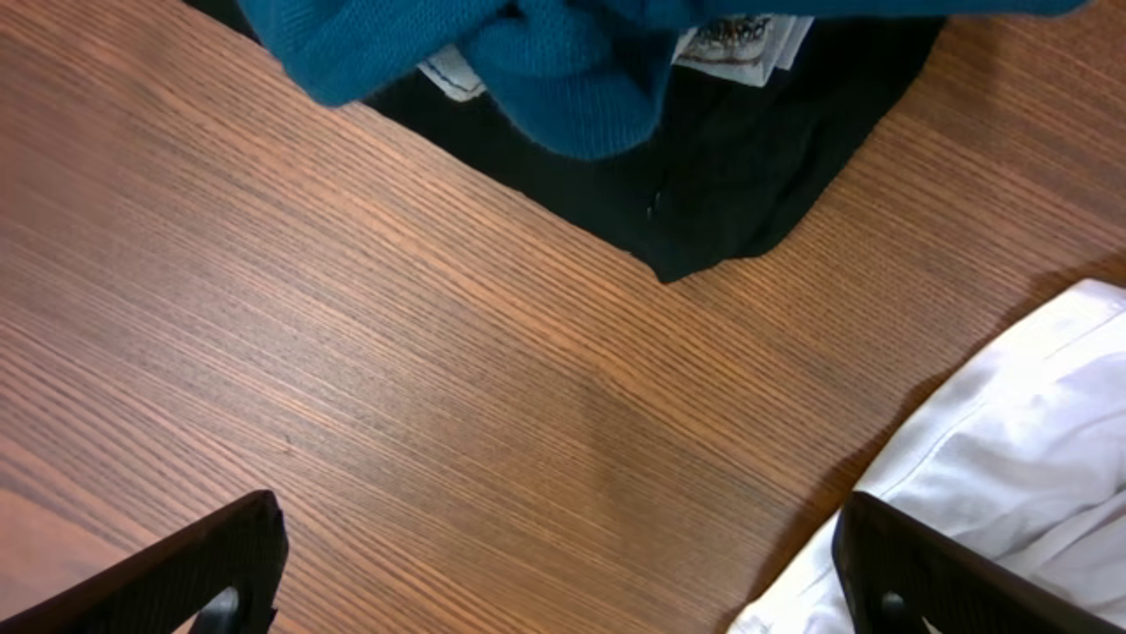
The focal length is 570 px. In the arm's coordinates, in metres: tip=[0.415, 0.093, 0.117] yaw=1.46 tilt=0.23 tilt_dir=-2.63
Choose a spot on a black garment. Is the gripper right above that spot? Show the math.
Black garment: at (694, 201)
Going straight down, the gripper lands at: (605, 319)
Gap right in the image ≈ 0.027 m
Gap up in the image ≈ 0.047 m
Image right, in the arm's axes = (cos(yaw), sin(yaw)) = (cos(1.46), sin(1.46)) = (0.111, 0.994)
Image up, in the arm's axes = (-sin(yaw), cos(yaw)) = (-0.994, 0.111)
Move = gap right × image right + gap up × image up = 0.027 × (0.111, 0.994) + 0.047 × (-0.994, 0.111) = (-0.044, 0.032) m
Goal = tip + move = (0.415, 0.093) + (-0.044, 0.032) = (0.371, 0.125) m
Distance to move = √((-0.044)² + 0.032²) = 0.054 m
Lined up (within 0.02 m)? 0.054 ≥ 0.02, so no
